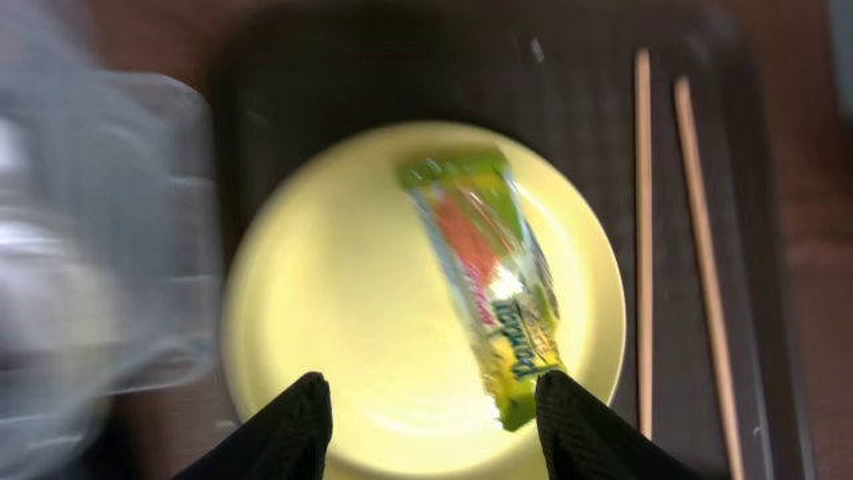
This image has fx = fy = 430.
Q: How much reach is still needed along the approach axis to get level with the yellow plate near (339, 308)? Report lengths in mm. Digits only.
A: 98
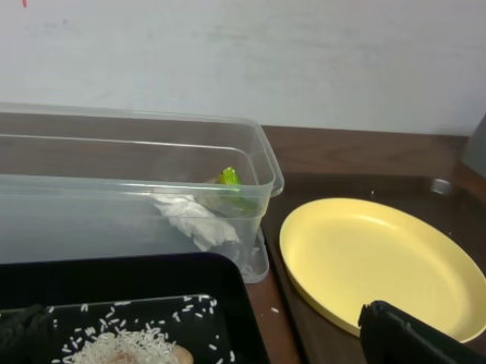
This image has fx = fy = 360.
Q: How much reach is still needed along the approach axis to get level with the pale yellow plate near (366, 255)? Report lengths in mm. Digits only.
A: 219
